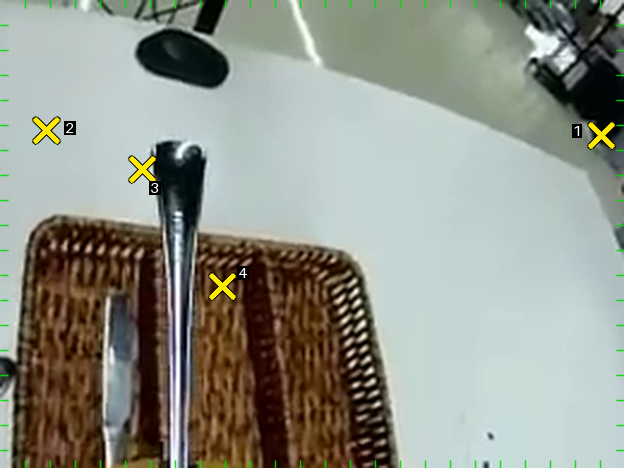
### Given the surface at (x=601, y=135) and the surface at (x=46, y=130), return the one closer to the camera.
surface at (x=46, y=130)

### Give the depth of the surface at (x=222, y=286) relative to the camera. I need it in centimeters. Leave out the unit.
38.9

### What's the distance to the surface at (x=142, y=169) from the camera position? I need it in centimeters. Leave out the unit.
42.1

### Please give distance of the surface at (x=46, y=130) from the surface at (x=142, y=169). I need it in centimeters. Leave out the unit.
9.3

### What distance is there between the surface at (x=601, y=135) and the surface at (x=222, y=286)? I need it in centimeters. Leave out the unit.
448.2

